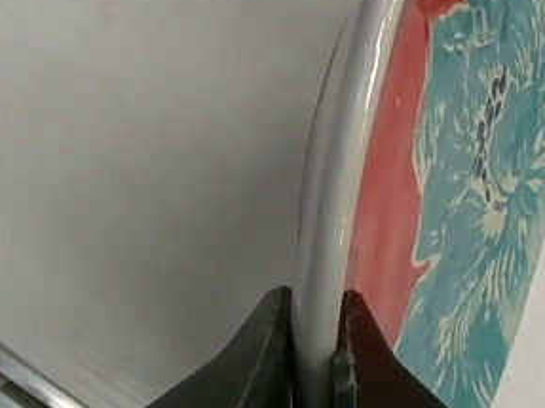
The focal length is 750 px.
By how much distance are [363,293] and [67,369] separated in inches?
9.42

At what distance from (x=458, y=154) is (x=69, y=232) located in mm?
226

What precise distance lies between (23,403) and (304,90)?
19.9 centimetres

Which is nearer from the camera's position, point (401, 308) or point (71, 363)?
point (401, 308)

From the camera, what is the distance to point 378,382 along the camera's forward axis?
0.310ft

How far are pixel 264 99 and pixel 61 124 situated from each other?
0.097 metres

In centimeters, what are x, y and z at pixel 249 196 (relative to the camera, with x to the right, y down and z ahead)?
(-1.0, -0.3, 36.9)

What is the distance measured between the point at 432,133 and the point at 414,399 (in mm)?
92

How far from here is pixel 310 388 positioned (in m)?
0.118

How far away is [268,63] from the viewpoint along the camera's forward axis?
0.374 meters

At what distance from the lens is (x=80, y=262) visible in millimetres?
360

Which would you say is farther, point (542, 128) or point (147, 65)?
point (147, 65)

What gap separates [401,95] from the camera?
150 millimetres

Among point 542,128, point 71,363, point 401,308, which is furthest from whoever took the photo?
point 71,363

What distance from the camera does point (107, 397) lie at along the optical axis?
35.6 centimetres

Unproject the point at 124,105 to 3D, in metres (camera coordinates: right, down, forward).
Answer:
(-0.070, -0.047, 0.366)

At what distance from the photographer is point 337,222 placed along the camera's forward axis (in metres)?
0.115

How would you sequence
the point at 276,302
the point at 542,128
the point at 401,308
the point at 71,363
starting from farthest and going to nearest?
the point at 71,363
the point at 542,128
the point at 401,308
the point at 276,302

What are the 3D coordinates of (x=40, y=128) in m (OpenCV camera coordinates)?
(-0.108, -0.035, 0.362)

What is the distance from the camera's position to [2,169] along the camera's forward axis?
359 mm

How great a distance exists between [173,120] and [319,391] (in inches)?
10.45

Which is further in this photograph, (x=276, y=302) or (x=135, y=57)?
(x=135, y=57)

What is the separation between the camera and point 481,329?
0.752 feet
